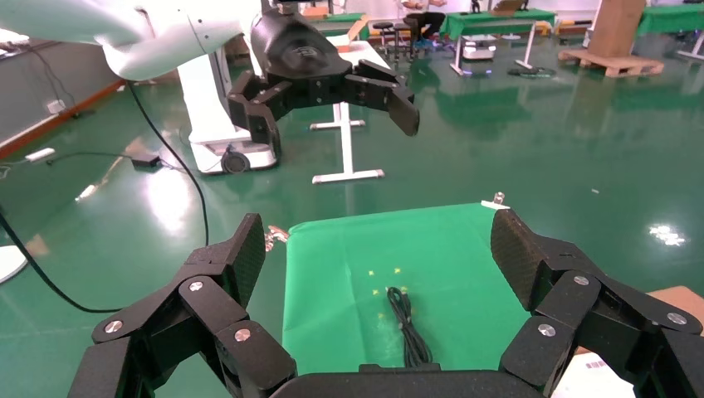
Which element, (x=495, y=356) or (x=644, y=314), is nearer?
(x=644, y=314)

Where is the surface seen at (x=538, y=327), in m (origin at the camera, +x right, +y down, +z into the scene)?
(0.041, 0.028, 0.081)

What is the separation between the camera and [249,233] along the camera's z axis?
5.07 inches

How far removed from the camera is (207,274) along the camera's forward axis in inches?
4.16

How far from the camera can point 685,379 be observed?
0.244ft

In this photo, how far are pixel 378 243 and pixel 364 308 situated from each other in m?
0.21

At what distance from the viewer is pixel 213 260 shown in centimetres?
11.2

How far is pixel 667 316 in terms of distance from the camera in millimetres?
87

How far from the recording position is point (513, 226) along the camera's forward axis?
5.17 inches

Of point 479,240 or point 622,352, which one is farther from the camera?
point 479,240

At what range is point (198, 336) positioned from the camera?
10.0cm

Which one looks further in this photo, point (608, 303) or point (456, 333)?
point (456, 333)

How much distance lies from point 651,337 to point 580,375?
0.63m

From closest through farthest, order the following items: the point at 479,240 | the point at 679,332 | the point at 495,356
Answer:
the point at 679,332, the point at 495,356, the point at 479,240

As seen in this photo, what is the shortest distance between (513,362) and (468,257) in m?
0.81

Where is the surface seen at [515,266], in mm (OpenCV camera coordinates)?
(58, 23, 129)

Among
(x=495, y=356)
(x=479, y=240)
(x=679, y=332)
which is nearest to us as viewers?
(x=679, y=332)

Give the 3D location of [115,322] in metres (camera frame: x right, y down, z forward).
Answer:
(-0.058, 0.029, 0.088)

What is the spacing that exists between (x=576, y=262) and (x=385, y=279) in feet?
2.31

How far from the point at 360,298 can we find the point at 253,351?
2.291ft

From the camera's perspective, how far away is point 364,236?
919mm

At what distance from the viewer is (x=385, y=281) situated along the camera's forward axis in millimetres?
791

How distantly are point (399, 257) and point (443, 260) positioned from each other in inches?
3.99
